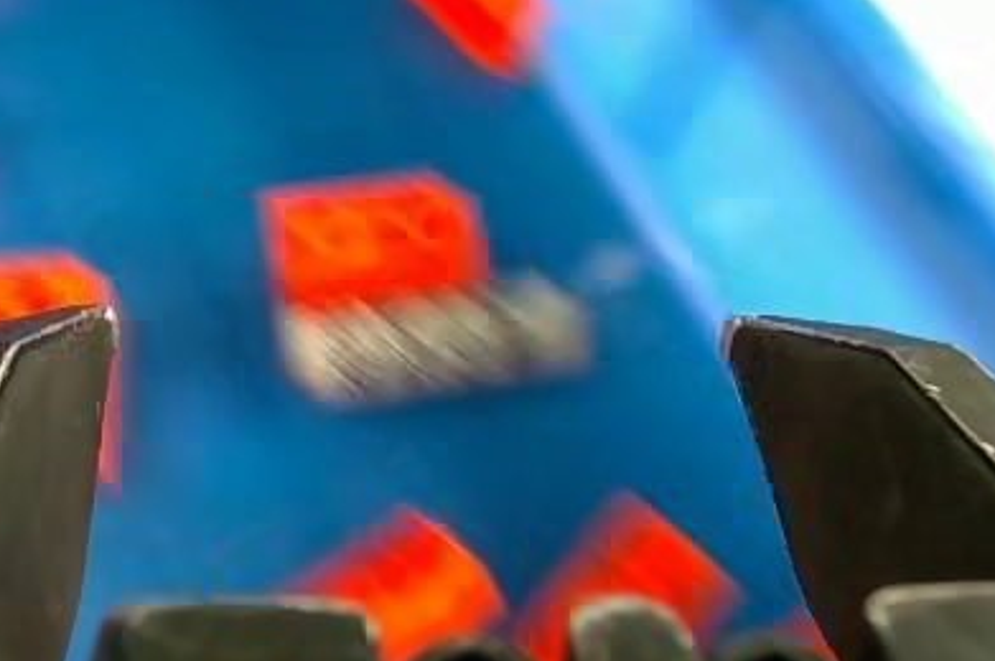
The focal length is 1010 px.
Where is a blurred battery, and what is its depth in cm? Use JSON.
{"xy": [438, 339], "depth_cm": 17.2}
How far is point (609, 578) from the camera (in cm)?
15.0
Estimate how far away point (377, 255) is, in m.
0.17
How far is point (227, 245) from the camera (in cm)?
17.9
